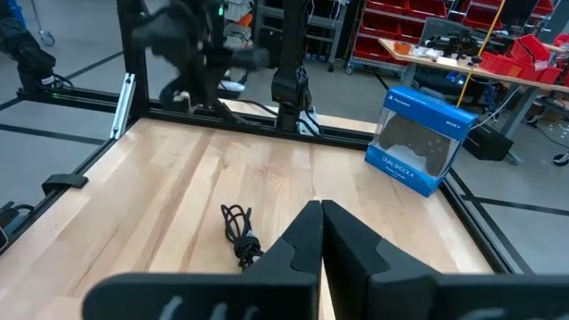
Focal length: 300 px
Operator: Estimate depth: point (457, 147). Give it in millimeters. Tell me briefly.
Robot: Point (457, 147) sits 577 mm from the camera.
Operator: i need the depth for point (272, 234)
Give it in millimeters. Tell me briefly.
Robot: Measured from the camera, point (272, 234) is 482 mm away.
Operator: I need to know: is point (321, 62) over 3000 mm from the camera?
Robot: Yes.
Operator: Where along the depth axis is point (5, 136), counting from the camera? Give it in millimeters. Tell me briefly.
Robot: The distance between the lens and point (5, 136) is 1927 mm.
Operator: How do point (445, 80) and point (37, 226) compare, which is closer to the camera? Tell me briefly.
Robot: Of the two, point (445, 80) and point (37, 226), the one nearest the camera is point (37, 226).
